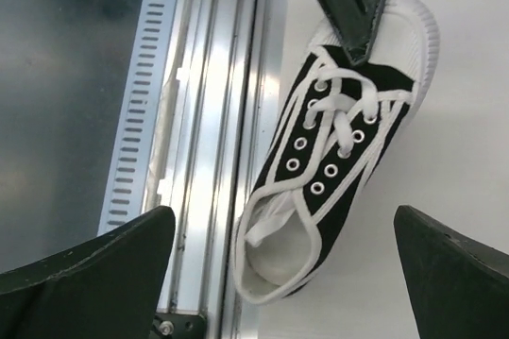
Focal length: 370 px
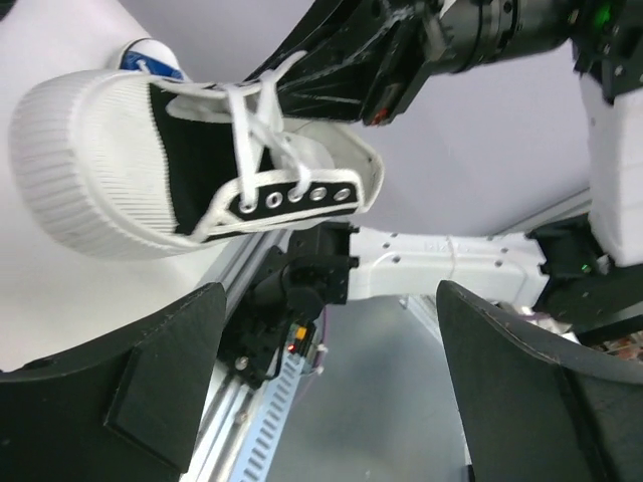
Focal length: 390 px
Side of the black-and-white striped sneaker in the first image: right.
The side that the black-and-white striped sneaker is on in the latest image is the left.
